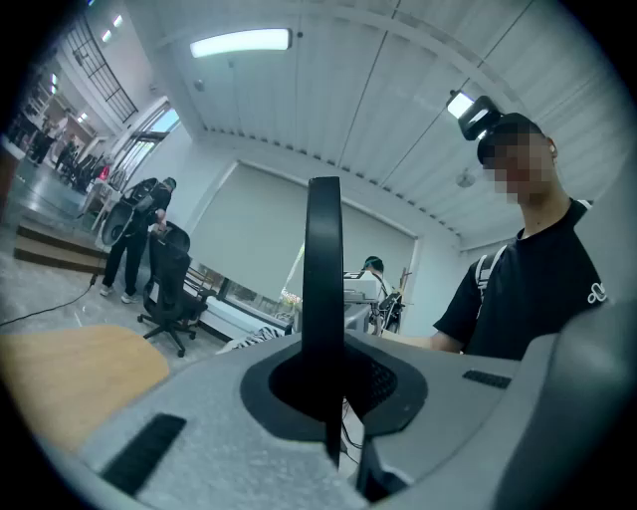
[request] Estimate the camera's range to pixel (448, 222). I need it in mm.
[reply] 2121 millimeters
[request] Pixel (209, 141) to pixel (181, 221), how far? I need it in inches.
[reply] 61.8 inches
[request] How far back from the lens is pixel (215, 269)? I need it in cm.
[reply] 192.8 centimeters
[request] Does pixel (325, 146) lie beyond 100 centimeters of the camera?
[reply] Yes
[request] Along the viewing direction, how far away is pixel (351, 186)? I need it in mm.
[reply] 2163 millimeters
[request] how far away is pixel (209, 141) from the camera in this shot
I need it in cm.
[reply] 198.4 centimeters
